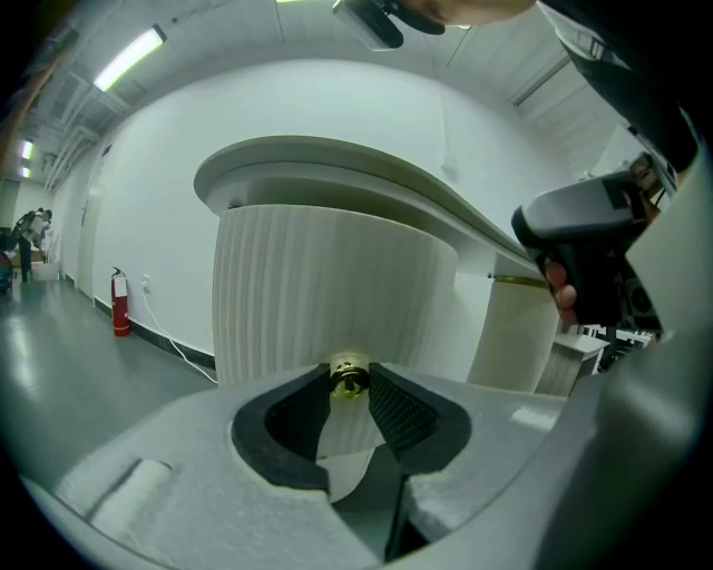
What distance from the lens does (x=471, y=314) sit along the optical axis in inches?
31.56

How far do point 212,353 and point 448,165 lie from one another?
5.323 feet

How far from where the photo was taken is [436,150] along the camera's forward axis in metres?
0.714

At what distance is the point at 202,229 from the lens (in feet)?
2.208

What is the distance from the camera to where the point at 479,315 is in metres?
0.805

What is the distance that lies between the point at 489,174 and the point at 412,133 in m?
0.523

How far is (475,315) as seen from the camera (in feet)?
2.635

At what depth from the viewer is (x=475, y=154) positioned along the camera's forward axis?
73.0cm

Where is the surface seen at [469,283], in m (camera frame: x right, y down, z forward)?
(0.591, 0.001, 0.781)

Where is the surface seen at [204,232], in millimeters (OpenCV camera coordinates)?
(-784, -265, 675)

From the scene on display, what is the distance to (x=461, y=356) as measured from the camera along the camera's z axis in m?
0.815

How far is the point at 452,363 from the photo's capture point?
0.814m

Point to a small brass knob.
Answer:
(348, 380)

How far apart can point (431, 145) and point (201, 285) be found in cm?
143.1

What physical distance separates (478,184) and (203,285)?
1589 mm
